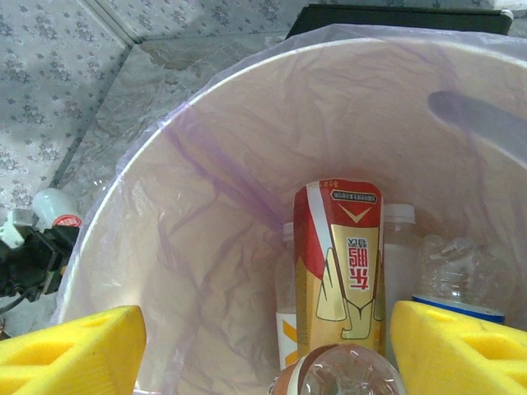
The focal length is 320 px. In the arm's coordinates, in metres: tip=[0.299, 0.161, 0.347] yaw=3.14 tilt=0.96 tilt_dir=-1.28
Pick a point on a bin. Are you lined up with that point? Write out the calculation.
Bin: at (207, 247)
Going straight down, the gripper lands at: (351, 339)
Error right in the picture ≈ -0.101 m
Error up in the picture ≈ 0.071 m
Picture right, in the arm's axes = (cos(yaw), sin(yaw)) = (cos(3.14), sin(3.14)) = (-1.000, 0.002)
Picture up, in the arm's axes = (-sin(yaw), cos(yaw)) = (-0.002, -1.000)
Move = error right × picture right + error up × picture up = -0.101 × (-1.000, 0.002) + 0.071 × (-0.002, -1.000) = (0.101, -0.071) m
Goal = tip + move = (0.299, 0.161) + (0.101, -0.071) = (0.400, 0.090) m
Distance to move = √(0.101² + (-0.071)²) = 0.123 m
Lined up (within 0.02 m)? 0.123 ≥ 0.02, so no
